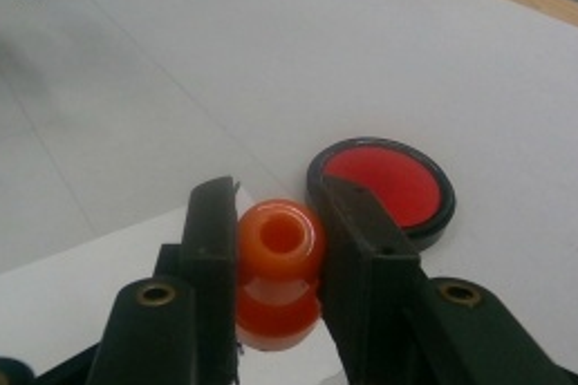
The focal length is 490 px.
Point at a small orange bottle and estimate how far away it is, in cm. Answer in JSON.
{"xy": [278, 227], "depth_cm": 9.3}
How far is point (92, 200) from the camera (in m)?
0.240
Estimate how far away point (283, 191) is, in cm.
24.5
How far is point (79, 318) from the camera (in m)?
0.193
